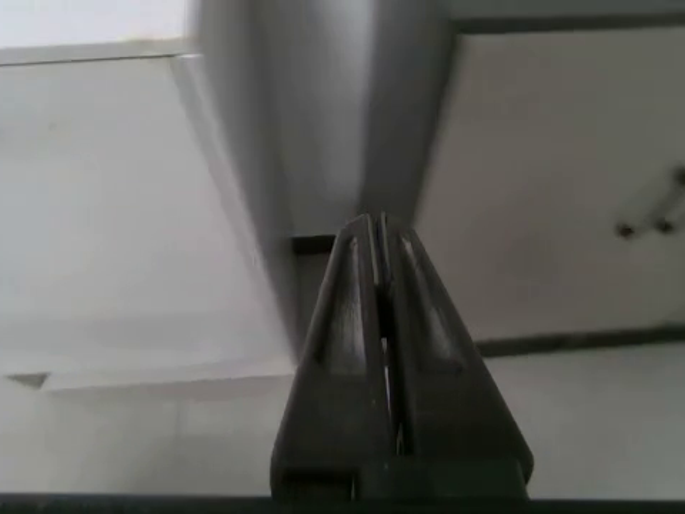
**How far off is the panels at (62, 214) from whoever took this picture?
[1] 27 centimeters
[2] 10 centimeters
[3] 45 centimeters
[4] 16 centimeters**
3

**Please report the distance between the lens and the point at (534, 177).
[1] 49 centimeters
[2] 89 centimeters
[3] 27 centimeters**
1

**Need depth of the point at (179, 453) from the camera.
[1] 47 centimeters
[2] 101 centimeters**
2

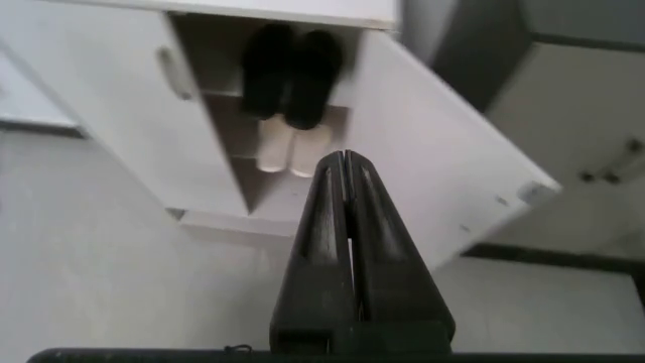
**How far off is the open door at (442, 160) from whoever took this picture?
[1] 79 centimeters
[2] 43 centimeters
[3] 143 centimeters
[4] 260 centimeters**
2

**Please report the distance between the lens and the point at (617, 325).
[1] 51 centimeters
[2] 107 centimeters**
2

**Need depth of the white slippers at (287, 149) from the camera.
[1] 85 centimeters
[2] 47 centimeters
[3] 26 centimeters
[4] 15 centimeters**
1

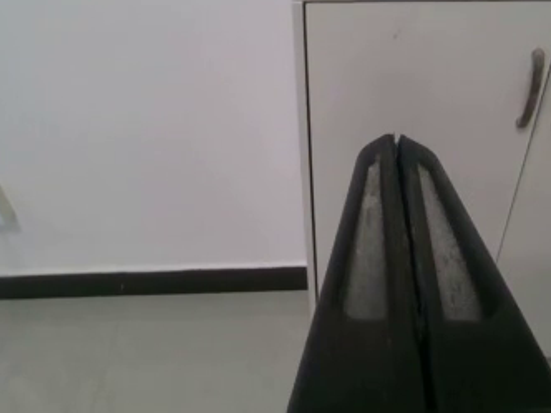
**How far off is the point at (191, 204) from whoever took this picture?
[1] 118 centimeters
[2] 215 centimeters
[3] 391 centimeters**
1

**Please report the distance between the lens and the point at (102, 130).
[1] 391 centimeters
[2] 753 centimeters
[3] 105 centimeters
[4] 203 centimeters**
3

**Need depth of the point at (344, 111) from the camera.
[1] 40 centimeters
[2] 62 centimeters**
2

